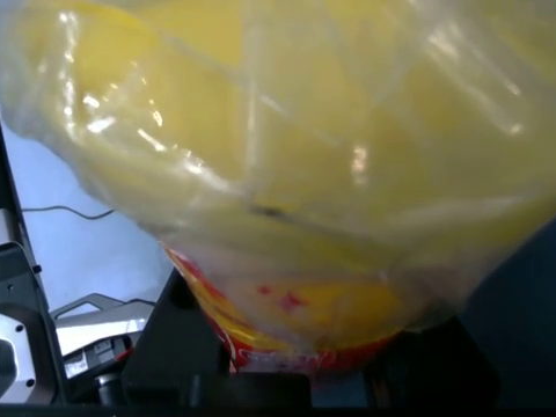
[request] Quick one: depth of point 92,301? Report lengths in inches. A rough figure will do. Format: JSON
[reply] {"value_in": 41}
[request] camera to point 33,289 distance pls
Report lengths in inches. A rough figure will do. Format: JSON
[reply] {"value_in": 16}
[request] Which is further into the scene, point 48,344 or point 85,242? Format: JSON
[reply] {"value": "point 85,242"}
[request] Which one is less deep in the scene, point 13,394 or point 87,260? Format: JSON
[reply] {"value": "point 13,394"}
